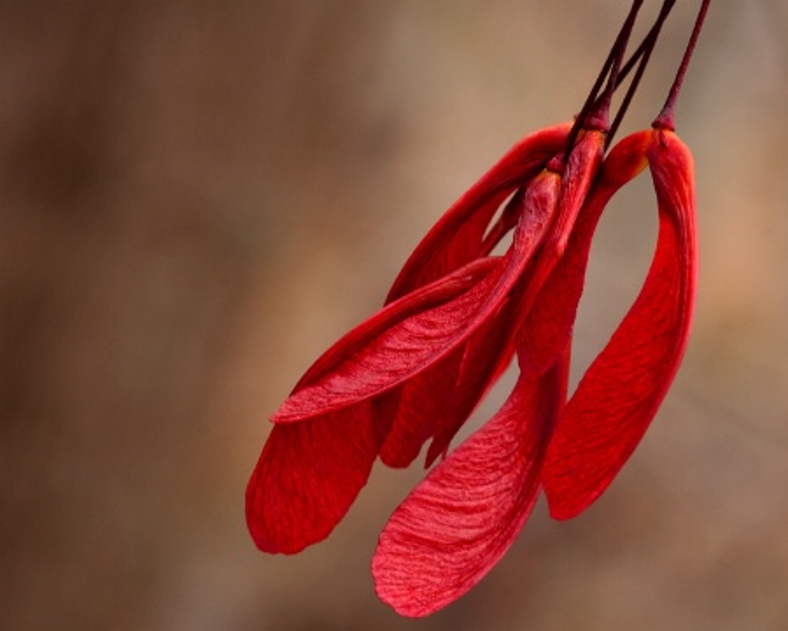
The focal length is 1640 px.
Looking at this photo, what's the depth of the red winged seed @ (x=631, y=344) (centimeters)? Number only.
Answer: 8.7
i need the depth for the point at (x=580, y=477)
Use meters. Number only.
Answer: 0.086
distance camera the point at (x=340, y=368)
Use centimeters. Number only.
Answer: 8.8
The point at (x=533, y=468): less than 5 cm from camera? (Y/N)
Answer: N
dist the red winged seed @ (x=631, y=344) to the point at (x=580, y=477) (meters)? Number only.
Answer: 0.008
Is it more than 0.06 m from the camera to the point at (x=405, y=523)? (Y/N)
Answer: Y
